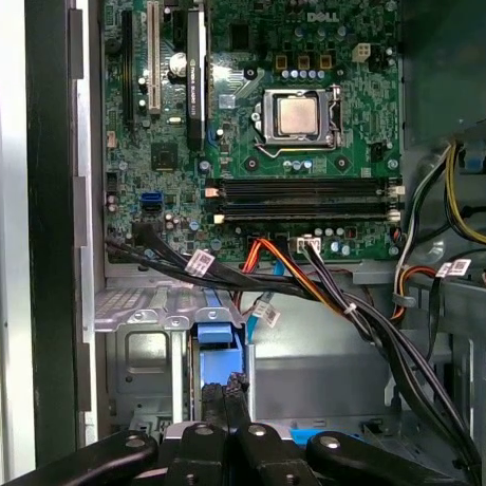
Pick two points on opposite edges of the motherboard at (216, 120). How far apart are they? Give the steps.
True size ~ 24.3 cm
Opposite edges: (106, 120), (399, 120)
Size in pixels = 399 - 106 = 293 px
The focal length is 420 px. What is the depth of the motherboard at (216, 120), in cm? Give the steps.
Distance = focal length * true size / size in pixels = 420 * 24.3 / 293 = 34.8 cm
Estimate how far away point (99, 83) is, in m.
0.341
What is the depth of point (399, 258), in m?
0.347
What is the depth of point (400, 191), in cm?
32.9
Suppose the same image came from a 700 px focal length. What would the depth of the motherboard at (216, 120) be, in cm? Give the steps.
Distance = focal length * true size / size in pixels = 700 * 24.3 / 293 = 58.1 cm
